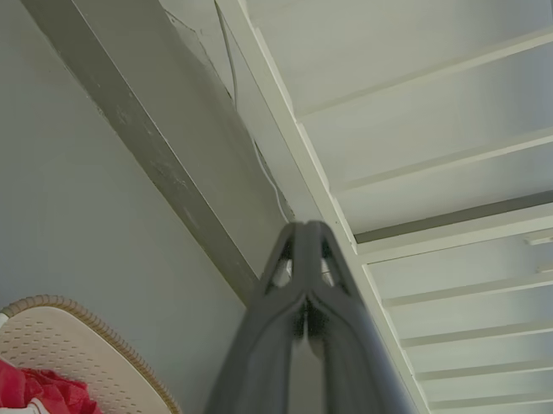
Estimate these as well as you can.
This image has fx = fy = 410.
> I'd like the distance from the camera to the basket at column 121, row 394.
48.4 centimetres
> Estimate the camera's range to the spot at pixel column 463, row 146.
103.1 centimetres
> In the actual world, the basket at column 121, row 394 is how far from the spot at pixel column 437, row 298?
81.5 centimetres
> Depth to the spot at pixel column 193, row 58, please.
86.2 centimetres
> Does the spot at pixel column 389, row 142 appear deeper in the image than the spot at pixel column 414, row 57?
Yes
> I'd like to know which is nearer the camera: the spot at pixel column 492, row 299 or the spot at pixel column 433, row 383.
The spot at pixel column 492, row 299
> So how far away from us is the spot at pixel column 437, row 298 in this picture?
104.1 centimetres
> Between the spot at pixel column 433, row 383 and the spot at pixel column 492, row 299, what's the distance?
38.0 centimetres
